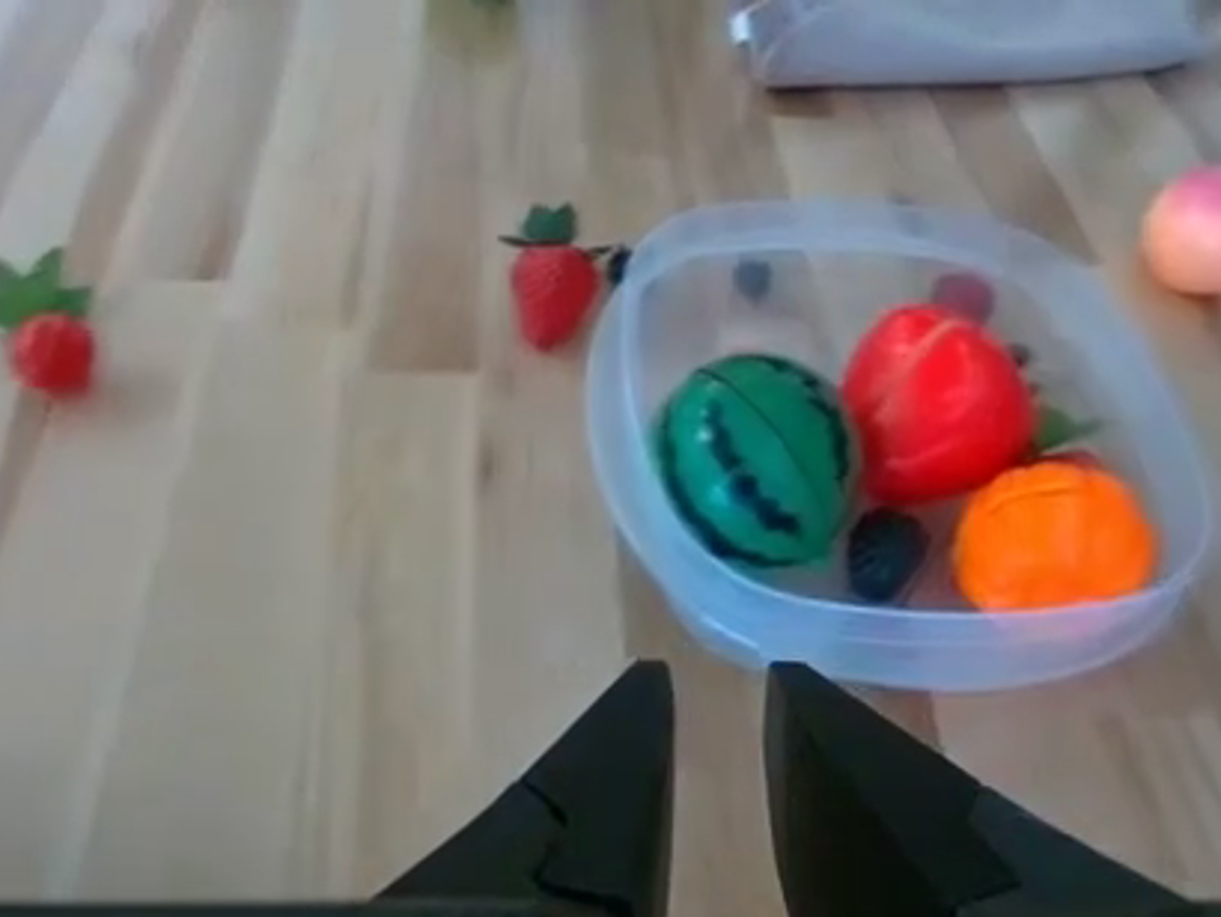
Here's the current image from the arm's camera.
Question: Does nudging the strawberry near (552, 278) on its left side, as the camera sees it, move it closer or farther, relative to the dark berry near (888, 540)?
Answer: closer

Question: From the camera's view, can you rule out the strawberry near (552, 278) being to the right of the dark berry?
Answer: yes

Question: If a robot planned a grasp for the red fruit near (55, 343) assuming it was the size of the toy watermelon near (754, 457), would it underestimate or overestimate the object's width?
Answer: overestimate

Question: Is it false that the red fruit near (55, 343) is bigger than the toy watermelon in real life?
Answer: yes

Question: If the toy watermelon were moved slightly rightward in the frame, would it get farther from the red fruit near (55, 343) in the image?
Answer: yes

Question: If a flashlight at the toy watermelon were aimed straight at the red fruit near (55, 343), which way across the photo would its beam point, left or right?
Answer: left

